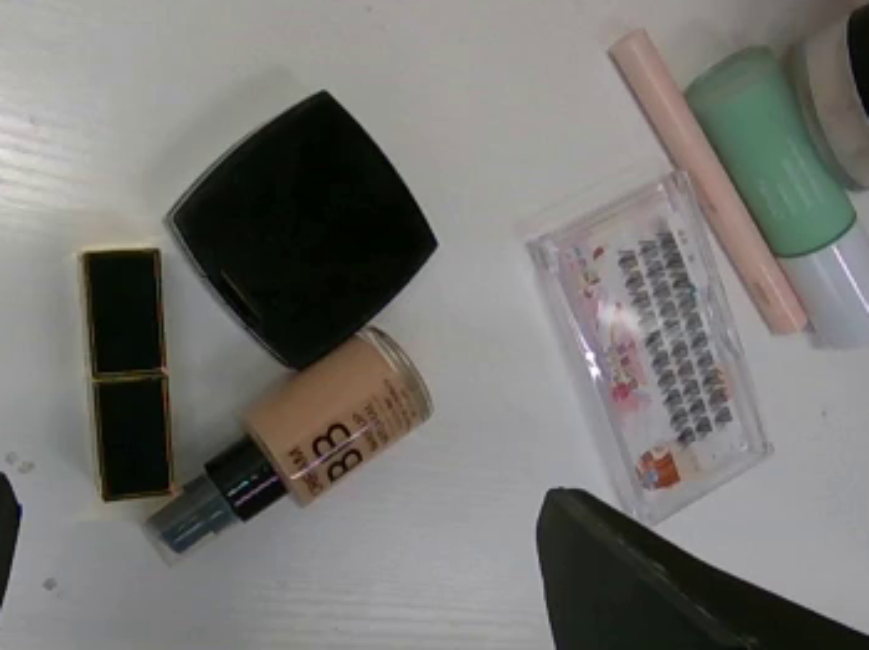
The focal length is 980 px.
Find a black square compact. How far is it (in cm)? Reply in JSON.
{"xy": [301, 227], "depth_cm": 29.4}
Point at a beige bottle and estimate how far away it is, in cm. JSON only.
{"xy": [341, 413], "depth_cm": 29.2}
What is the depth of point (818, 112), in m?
0.331
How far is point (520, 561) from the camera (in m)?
0.357
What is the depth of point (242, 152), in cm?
28.7
